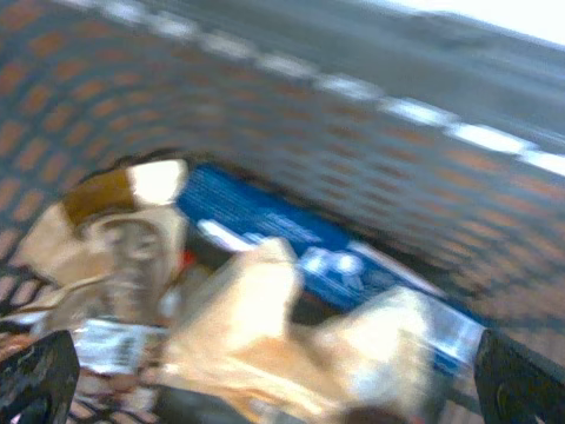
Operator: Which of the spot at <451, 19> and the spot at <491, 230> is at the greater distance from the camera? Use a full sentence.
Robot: Between the spot at <451, 19> and the spot at <491, 230>, the object deeper in the scene is the spot at <491, 230>.
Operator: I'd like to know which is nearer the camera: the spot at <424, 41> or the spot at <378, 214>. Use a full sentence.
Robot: Comparing how far the spot at <424, 41> and the spot at <378, 214> are from the camera, the nearer is the spot at <424, 41>.
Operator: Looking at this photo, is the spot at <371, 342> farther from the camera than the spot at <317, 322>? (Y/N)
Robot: N
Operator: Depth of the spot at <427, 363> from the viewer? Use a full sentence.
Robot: Measured from the camera, the spot at <427, 363> is 11 inches away.
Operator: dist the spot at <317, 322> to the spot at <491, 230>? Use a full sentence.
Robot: The direct distance between the spot at <317, 322> and the spot at <491, 230> works out to 6 inches.
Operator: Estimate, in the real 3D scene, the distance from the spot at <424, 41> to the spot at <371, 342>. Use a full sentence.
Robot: The spot at <424, 41> and the spot at <371, 342> sit about 8 inches from each other.
